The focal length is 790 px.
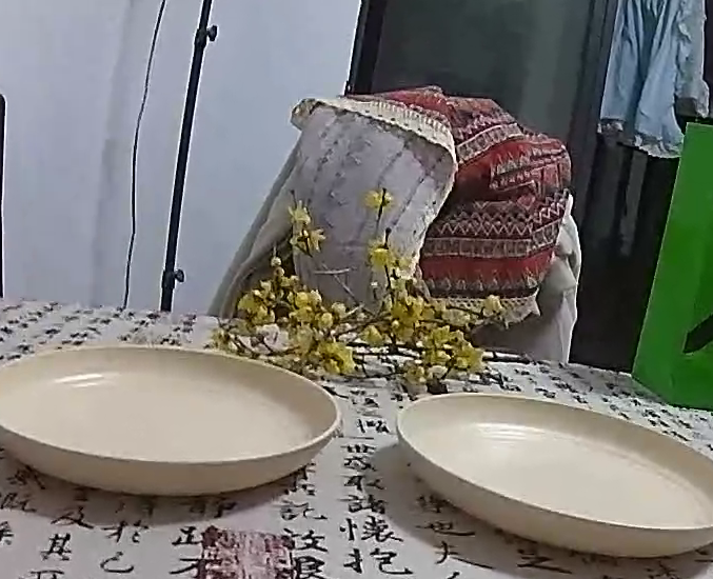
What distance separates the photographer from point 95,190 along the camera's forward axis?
75.96 inches

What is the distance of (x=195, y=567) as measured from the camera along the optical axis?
29.7 centimetres

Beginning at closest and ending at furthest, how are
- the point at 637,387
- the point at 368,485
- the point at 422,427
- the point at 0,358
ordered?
the point at 368,485 → the point at 422,427 → the point at 0,358 → the point at 637,387

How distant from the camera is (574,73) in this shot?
2.214 metres

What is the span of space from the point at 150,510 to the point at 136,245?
5.439ft

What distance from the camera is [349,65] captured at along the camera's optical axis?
2046 mm

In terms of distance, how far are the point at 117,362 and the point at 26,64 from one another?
111.4 cm

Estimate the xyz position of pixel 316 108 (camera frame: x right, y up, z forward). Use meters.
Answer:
(-0.073, 0.323, 1.379)

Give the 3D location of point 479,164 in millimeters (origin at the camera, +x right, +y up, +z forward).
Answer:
(192, 202, 1240)

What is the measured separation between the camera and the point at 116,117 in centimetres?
191.5

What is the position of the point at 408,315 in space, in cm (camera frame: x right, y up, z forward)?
(4.0, -2.0, 61.7)

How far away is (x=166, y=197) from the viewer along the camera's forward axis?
1902mm

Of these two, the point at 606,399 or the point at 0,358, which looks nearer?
the point at 0,358

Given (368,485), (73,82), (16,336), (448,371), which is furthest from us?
(73,82)

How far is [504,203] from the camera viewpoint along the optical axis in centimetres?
127.0

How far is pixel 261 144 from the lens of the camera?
6.462ft

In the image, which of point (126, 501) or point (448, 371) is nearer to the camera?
point (126, 501)

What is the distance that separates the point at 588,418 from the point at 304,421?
0.194 m

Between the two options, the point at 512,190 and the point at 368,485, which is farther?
the point at 512,190

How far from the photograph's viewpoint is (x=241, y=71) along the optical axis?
1928 millimetres

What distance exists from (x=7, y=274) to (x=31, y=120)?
30.7cm

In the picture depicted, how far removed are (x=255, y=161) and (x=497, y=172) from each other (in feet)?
2.820

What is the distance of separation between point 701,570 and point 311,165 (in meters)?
1.032
